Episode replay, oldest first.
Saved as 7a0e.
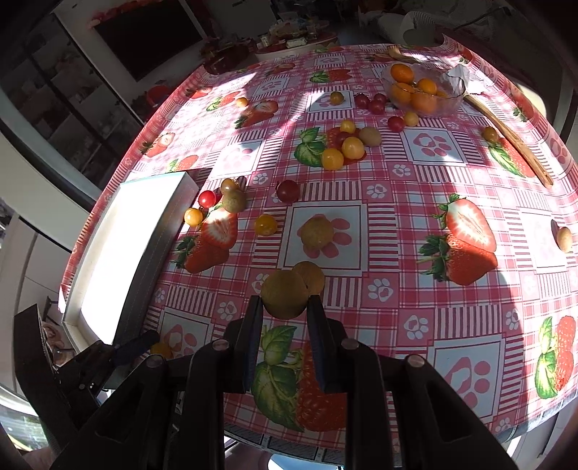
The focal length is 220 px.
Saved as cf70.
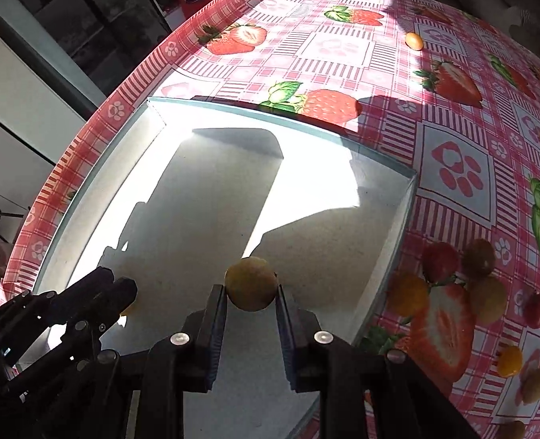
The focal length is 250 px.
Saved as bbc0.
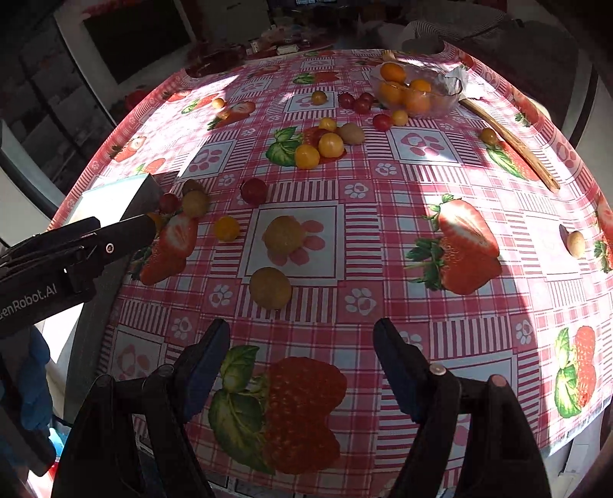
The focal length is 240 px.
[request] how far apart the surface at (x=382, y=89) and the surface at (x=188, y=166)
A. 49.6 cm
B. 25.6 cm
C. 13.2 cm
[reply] B.
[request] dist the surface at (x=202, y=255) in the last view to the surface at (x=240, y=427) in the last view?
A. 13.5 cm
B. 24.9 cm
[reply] A.
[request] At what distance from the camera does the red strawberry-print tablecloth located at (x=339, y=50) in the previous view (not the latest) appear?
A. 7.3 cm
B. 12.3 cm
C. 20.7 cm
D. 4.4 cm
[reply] C.
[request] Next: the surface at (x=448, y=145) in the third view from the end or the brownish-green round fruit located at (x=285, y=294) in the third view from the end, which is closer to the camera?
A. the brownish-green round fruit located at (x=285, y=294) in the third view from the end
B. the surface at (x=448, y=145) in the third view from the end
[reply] A.
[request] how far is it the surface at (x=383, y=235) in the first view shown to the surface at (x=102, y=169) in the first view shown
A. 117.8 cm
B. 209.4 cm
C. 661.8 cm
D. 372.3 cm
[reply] B.
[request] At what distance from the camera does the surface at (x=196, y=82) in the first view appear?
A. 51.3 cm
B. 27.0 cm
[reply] A.
